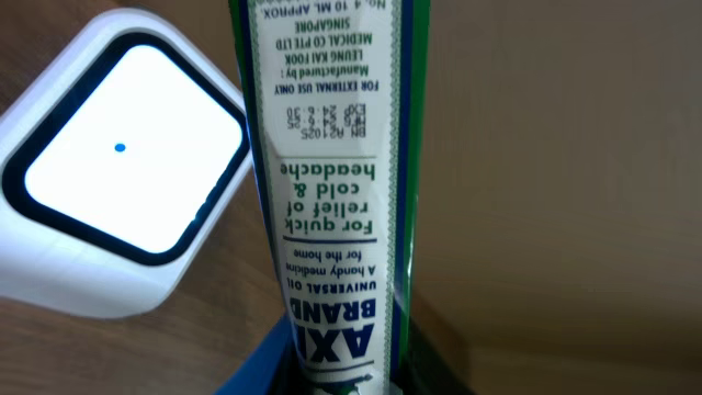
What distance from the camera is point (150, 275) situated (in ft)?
0.530

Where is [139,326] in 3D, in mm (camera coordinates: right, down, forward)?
(-125, 78, 213)

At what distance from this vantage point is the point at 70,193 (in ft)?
0.441

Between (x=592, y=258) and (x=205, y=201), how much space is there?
1.220ft

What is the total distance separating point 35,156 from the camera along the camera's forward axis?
12.5 centimetres

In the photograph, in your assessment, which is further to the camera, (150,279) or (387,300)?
(150,279)

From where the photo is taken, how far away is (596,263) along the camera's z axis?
0.364 meters

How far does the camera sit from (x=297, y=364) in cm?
7.1

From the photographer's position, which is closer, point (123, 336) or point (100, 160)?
point (100, 160)

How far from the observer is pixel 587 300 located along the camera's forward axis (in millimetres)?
431

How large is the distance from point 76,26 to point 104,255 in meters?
0.146

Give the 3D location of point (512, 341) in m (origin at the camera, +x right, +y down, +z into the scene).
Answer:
(0.286, 0.252, 0.613)

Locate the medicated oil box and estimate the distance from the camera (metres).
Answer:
(324, 188), 0.057 metres

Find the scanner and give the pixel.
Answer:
(115,209)

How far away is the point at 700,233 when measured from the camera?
0.301 m

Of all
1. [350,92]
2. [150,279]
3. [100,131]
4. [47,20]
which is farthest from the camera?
[47,20]

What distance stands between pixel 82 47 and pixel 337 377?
0.147m

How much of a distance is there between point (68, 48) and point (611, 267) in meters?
0.458

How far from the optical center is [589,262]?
365mm
